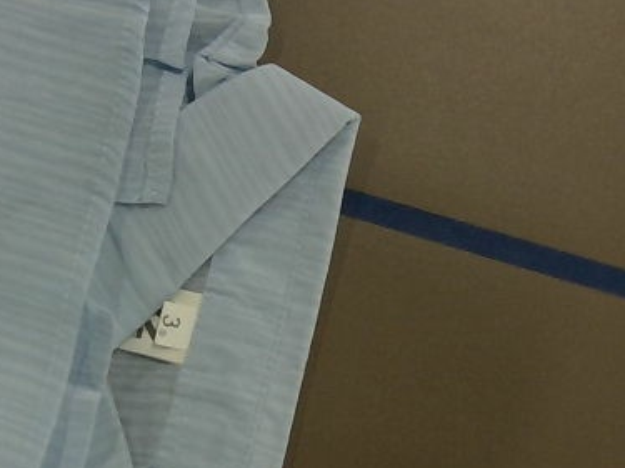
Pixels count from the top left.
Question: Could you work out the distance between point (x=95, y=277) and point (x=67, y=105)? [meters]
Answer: Just about 0.063 meters.

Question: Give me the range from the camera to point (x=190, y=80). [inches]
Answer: Its depth is about 10.9 inches.

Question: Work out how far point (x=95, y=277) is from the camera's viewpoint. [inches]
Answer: It's roughly 10.3 inches from the lens.

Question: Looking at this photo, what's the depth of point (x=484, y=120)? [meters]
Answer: 0.283 meters.

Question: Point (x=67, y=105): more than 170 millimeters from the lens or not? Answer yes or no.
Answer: Yes.

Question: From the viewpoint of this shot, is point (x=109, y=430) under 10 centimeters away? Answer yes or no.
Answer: No.

